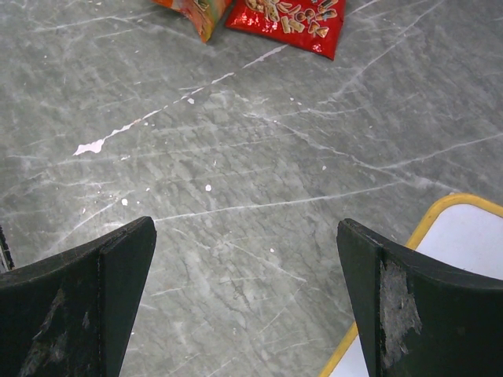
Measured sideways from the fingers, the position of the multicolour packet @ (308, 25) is 0.064m to the right.
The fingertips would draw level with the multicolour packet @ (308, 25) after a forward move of 0.304m.
